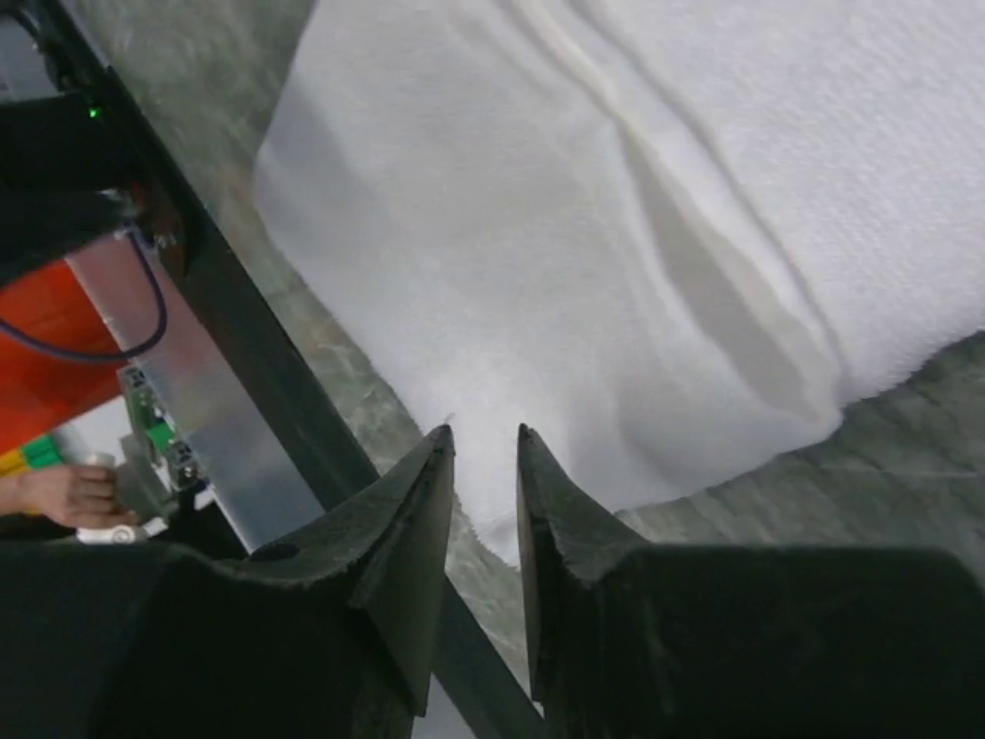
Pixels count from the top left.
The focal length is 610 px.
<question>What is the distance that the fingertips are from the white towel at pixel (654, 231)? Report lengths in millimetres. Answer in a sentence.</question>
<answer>It's 67 millimetres.</answer>
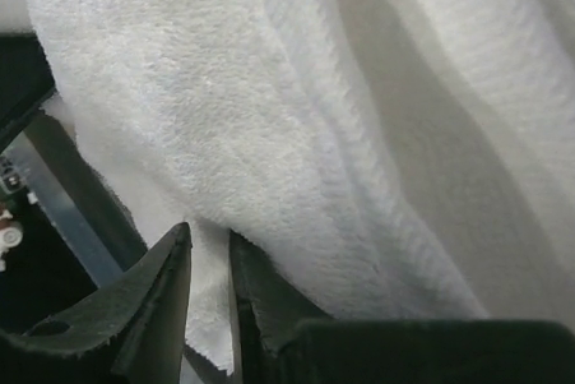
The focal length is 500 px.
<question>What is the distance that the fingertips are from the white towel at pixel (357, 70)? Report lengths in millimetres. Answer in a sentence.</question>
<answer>It's 80 millimetres.</answer>
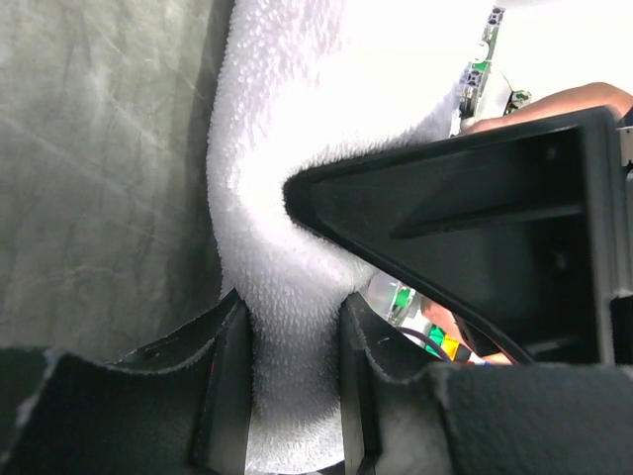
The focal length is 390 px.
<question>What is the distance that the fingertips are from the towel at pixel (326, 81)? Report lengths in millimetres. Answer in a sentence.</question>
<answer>It's 81 millimetres.</answer>
